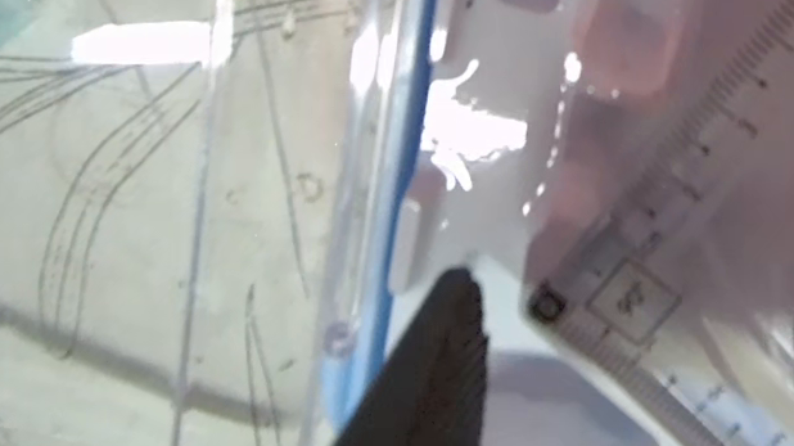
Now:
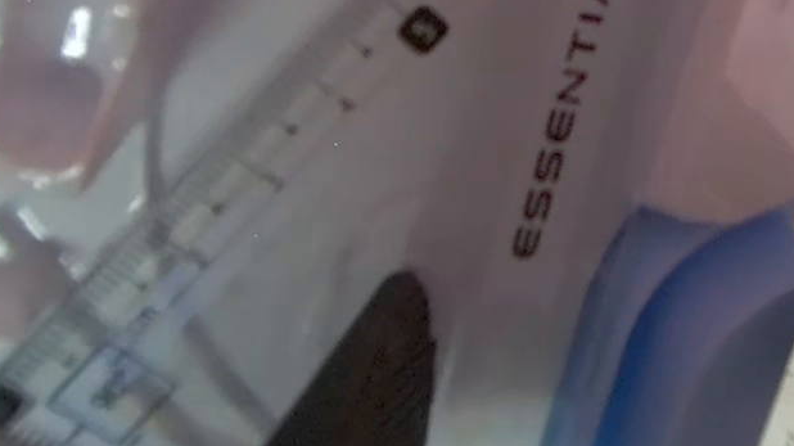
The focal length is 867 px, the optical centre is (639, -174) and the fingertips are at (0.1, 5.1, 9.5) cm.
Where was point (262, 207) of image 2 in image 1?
[741, 150]
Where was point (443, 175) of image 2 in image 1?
out of view
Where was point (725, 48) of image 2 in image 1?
out of view
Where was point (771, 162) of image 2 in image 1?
out of view
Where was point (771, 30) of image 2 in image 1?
out of view
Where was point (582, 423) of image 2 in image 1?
out of view
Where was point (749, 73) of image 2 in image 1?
out of view
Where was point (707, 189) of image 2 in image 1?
out of view
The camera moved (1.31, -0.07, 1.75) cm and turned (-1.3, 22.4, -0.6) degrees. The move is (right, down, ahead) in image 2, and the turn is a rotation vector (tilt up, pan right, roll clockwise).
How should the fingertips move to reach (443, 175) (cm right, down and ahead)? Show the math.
Same point in image 1: out of view, so can't triangulate
Depth ≈ 10.2 cm
Right of the camera ≈ -2.3 cm
Down from the camera ≈ 3.8 cm
Offset = (right, down, depth) - fingertips = (-2.3, 3.8, 10.2) - (0.1, 5.1, 9.5) = (-2.4, -1.3, 0.7) cm
Is that point where the fingertips would close? maybe
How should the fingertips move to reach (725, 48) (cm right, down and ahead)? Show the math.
Same point in image 1: out of view, so can't triangulate
Depth ≈ 9.2 cm
Right of the camera = (x - centre x) · depth / focal length = (725 - 639) · 9.2 / 867 = 0.9 cm
Down from the camera = (y - centre y) · depth / focal length = (48 - (-174)) · 9.2 / 867 = 2.4 cm
Offset = (right, down, depth) - fingertips = (0.9, 2.4, 9.2) - (0.1, 5.1, 9.5) = (0.8, -2.7, -0.3) cm
Is that point where the fingertips would close? no
